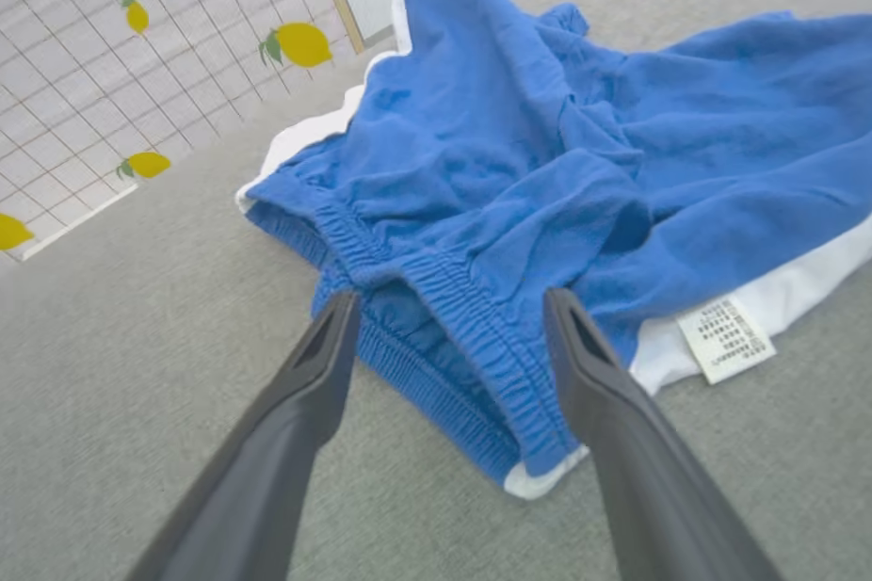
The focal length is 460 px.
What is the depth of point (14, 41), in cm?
60.8
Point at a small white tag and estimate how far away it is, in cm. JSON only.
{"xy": [730, 343], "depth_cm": 15.7}
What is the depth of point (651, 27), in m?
0.274
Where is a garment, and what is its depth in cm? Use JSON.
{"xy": [767, 148], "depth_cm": 19.4}
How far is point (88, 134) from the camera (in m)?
0.719
